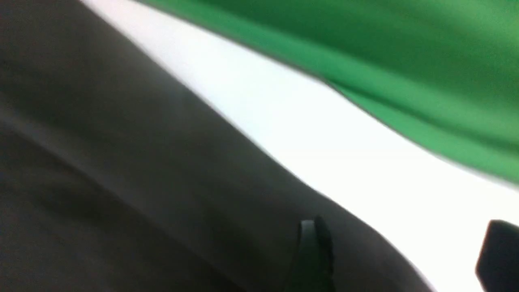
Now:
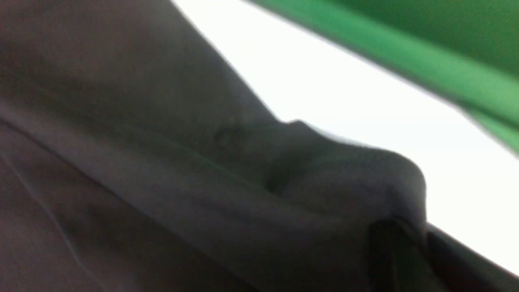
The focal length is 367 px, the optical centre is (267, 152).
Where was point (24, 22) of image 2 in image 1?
out of view
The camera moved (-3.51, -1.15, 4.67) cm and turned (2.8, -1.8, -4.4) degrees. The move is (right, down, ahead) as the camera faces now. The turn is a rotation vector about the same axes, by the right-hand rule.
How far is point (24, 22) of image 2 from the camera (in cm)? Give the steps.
In image 1: out of view, so can't triangulate
Estimated depth ≈ 17.7 cm
